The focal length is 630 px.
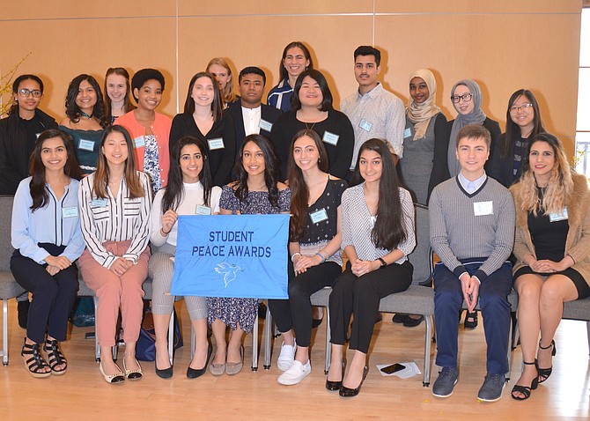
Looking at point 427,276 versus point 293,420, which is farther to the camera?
point 427,276

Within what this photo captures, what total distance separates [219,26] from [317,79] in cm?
366

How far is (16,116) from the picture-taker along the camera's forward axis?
4.78 metres

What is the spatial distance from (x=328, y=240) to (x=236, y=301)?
0.72 metres

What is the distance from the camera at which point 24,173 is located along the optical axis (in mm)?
4836

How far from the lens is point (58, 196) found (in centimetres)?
404

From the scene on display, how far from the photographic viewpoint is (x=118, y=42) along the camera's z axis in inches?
306

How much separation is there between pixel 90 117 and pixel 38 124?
467mm

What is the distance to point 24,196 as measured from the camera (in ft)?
13.1

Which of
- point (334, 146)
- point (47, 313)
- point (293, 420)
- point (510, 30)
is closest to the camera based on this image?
point (293, 420)

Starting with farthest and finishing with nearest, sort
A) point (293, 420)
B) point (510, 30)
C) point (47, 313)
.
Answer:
point (510, 30) > point (47, 313) > point (293, 420)

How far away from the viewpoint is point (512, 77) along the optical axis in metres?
7.31

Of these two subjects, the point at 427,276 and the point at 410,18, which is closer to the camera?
the point at 427,276

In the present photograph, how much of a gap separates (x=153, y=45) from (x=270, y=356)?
5001mm

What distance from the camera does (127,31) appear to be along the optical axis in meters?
7.76

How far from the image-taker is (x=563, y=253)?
3.79m

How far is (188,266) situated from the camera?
3766mm

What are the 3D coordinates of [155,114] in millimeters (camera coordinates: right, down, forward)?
(-1057, -723, 4750)

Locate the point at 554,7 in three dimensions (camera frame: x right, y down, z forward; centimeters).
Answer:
(296, -232, 716)

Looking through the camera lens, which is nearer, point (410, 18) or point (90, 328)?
point (90, 328)

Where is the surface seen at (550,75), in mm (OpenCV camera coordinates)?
(2952, -1560, 7238)

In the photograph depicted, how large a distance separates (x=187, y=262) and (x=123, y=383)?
2.58 ft

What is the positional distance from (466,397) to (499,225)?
1.02 meters
